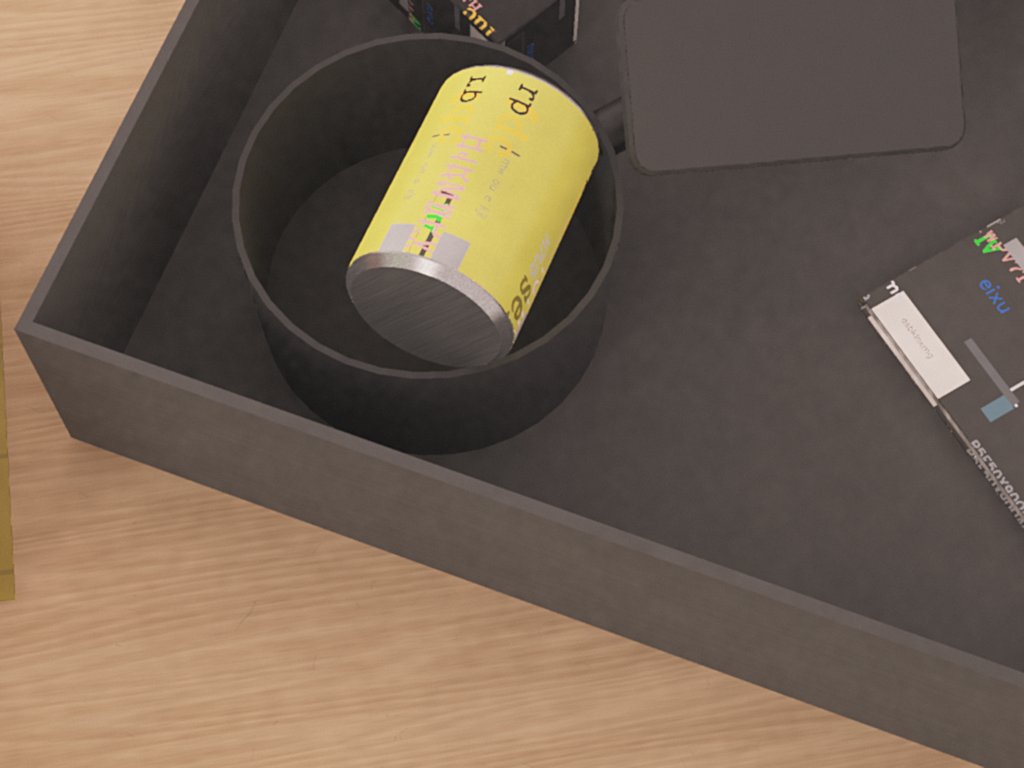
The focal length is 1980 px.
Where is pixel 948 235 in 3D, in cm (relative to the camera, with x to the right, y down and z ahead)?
(21.2, -7.2, 96.2)

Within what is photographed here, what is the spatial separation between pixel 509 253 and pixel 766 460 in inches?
7.55

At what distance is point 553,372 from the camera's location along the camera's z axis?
87.6 cm

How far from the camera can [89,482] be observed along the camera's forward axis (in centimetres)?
91.1

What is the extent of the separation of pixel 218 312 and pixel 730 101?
0.868ft

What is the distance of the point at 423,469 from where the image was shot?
78.7cm

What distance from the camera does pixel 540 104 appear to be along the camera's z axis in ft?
2.691

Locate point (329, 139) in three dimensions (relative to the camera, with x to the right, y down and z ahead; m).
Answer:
(-0.086, -0.116, 0.937)

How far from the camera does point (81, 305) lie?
85.9 cm

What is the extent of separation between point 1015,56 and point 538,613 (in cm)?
38.0

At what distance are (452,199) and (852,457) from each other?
0.245m

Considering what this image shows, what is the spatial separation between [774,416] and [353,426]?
19.6cm

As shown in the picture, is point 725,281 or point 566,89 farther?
point 725,281

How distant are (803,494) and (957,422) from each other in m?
0.079

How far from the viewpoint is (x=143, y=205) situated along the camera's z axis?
892 mm

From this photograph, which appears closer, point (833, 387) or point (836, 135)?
point (836, 135)

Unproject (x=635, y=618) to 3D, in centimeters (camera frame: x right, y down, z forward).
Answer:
(5.3, 10.1, 85.3)

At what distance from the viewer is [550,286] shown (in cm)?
94.5

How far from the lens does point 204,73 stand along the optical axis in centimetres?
91.2

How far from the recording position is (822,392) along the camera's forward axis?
3.047 ft
